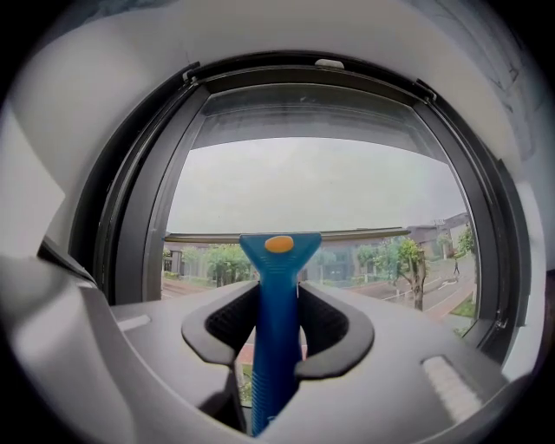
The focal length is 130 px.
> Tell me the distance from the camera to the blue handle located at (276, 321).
approx. 3.1 in
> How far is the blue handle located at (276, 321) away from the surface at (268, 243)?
approx. 2.6 in
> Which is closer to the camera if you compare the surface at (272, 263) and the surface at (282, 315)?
the surface at (282, 315)
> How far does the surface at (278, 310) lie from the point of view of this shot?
approx. 3.2 in
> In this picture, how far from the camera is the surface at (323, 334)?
approx. 2.4 in
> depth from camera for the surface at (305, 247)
approx. 4.5 in
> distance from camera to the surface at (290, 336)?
approx. 2.8 in
